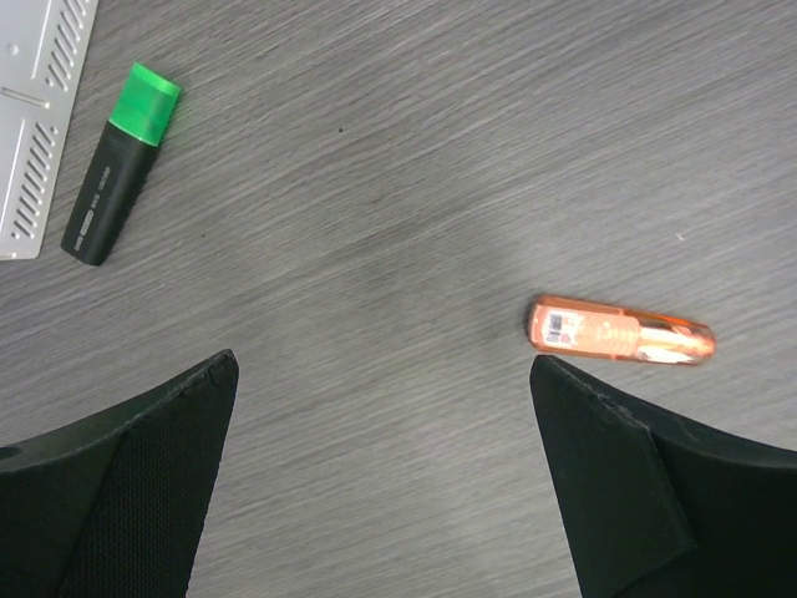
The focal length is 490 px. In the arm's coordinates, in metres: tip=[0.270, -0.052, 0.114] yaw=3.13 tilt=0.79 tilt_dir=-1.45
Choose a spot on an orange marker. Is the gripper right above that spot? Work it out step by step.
Orange marker: at (570, 327)
Going straight down, the gripper lands at: (417, 318)
Gap right in the picture: about 0.073 m
Gap up in the picture: about -0.001 m
Picture right, in the arm's axes = (cos(yaw), sin(yaw)) = (cos(3.13), sin(3.13)) = (-1.000, 0.012)
Picture up, in the arm's axes = (-sin(yaw), cos(yaw)) = (-0.012, -1.000)
Move = gap right * picture right + gap up * picture up = 0.073 * (-1.000, 0.012) + (-0.001) * (-0.012, -1.000) = (-0.073, 0.002) m
Target = tip + move = (0.270, -0.052) + (-0.073, 0.002) = (0.197, -0.050) m
Distance to move = sqrt((-0.073)^2 + 0.002^2) = 0.073 m
Lined up (within 0.02 m)? 0.073 >= 0.02, so no
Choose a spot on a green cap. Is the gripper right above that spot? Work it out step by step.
Green cap: at (147, 100)
Going straight down, the gripper lands at: (417, 318)
Gap right in the picture: about -0.131 m
Gap up in the picture: about 0.107 m
Picture right, in the arm's axes = (cos(yaw), sin(yaw)) = (cos(3.13), sin(3.13)) = (-1.000, 0.012)
Picture up, in the arm's axes = (-sin(yaw), cos(yaw)) = (-0.012, -1.000)
Move = gap right * picture right + gap up * picture up = -0.131 * (-1.000, 0.012) + 0.107 * (-0.012, -1.000) = (0.130, -0.109) m
Target = tip + move = (0.270, -0.052) + (0.130, -0.109) = (0.400, -0.161) m
Distance to move = sqrt(0.130^2 + (-0.109)^2) = 0.170 m
Lined up (within 0.02 m)? 0.170 >= 0.02, so no
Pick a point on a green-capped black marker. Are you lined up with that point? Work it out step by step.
Green-capped black marker: at (126, 152)
Going straight down, the gripper lands at: (417, 318)
Gap right in the picture: about -0.145 m
Gap up in the picture: about 0.083 m
Picture right, in the arm's axes = (cos(yaw), sin(yaw)) = (cos(3.13), sin(3.13)) = (-1.000, 0.012)
Picture up, in the arm's axes = (-sin(yaw), cos(yaw)) = (-0.012, -1.000)
Move = gap right * picture right + gap up * picture up = -0.145 * (-1.000, 0.012) + 0.083 * (-0.012, -1.000) = (0.144, -0.085) m
Target = tip + move = (0.270, -0.052) + (0.144, -0.085) = (0.414, -0.137) m
Distance to move = sqrt(0.144^2 + (-0.085)^2) = 0.167 m
Lined up (within 0.02 m)? 0.167 >= 0.02, so no
